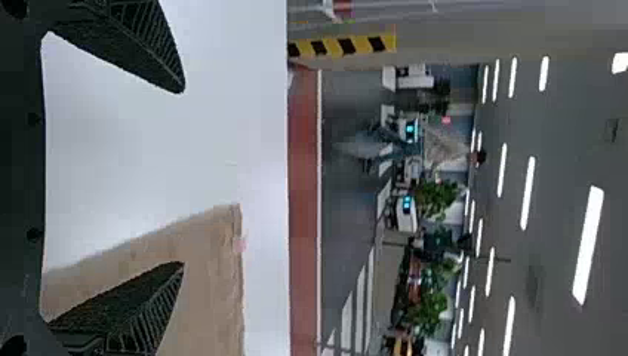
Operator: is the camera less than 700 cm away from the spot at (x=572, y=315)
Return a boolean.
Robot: true
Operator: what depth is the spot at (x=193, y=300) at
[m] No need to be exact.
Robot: about 0.37 m
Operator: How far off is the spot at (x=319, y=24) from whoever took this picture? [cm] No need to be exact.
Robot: about 198 cm
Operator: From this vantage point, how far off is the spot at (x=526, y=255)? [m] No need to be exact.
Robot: about 5.58 m
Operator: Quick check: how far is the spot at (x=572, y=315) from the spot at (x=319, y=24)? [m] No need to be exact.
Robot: about 4.26 m
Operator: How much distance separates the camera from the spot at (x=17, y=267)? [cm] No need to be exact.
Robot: about 10 cm
